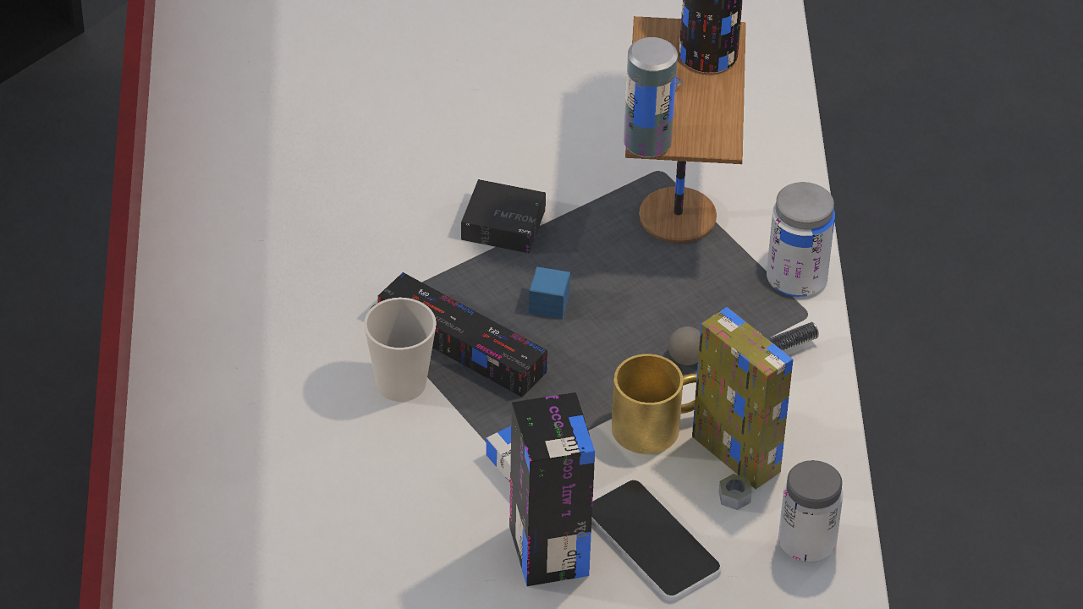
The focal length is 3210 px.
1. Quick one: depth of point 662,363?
11.4 ft.
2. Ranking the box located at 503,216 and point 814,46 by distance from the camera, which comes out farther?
Point 814,46.
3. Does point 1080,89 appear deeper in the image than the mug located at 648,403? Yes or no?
Yes.
